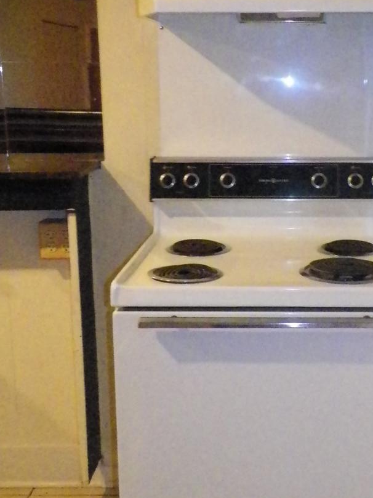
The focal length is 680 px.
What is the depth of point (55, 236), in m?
2.18
